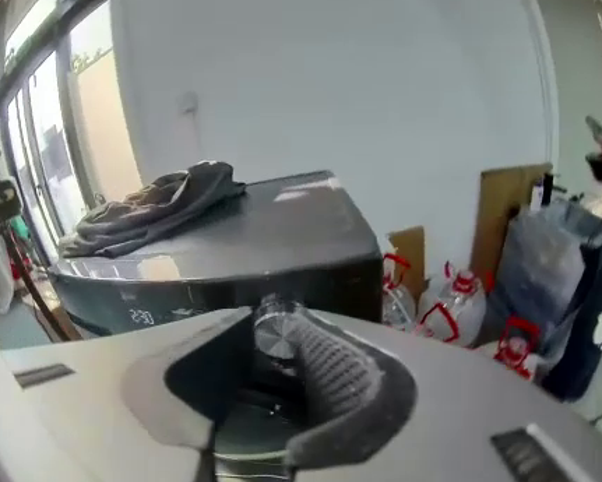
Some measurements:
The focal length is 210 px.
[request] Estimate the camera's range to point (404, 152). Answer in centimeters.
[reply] 80.7 cm
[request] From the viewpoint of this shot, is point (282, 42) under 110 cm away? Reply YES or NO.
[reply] YES
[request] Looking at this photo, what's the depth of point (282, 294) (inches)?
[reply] 7.7 in
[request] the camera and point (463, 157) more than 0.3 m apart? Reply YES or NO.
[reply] YES
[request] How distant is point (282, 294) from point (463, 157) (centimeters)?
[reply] 106.5 cm
